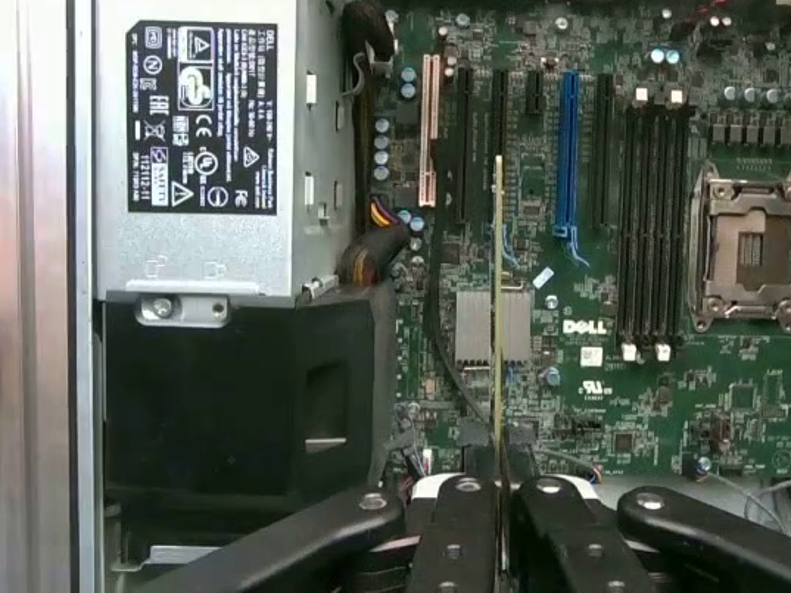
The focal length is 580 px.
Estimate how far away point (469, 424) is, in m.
0.354
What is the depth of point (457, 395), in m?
0.353
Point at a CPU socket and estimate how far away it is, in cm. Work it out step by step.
Location: (751, 225)
Edges: (748, 318), (752, 180)
Span in the image = √((752 - 748)² + (318 - 180)²) = 138 px
True span ≈ 8.4 cm
Depth = focal length × true span / span in the image = 580 × 8.4 / 138 = 35.3 cm
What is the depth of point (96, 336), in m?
0.197
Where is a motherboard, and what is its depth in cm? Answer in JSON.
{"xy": [659, 122], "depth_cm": 34.6}
